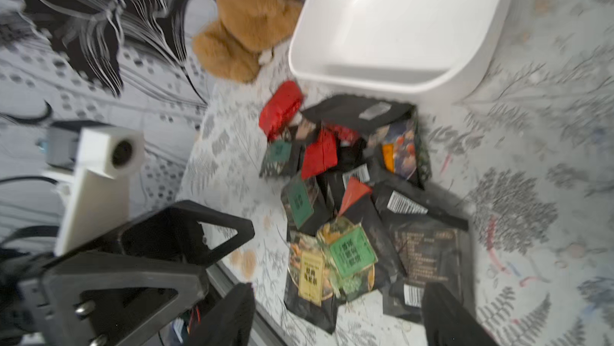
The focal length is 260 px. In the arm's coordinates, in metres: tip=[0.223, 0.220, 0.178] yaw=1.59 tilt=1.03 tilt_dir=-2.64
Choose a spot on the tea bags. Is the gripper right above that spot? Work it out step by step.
Tea bags: pixel (347, 251)
Going straight down, the gripper lands at: (457, 281)
Error right in the image ≈ -0.105 m
Error up in the image ≈ 0.024 m
Image right, in the arm's axes = (cos(yaw), sin(yaw)) = (cos(1.59), sin(1.59)) = (-0.019, 1.000)
Image up, in the arm's axes = (-sin(yaw), cos(yaw)) = (-1.000, -0.019)
Move = error right × image right + error up × image up = -0.105 × (-0.019, 1.000) + 0.024 × (-1.000, -0.019) = (-0.022, -0.105) m
Goal = tip + move = (0.223, 0.220) + (-0.022, -0.105) = (0.201, 0.115) m
Length of the move = √((-0.022)² + (-0.105)²) = 0.107 m
Lined up (within 0.02 m)? 0.107 ≥ 0.02, so no
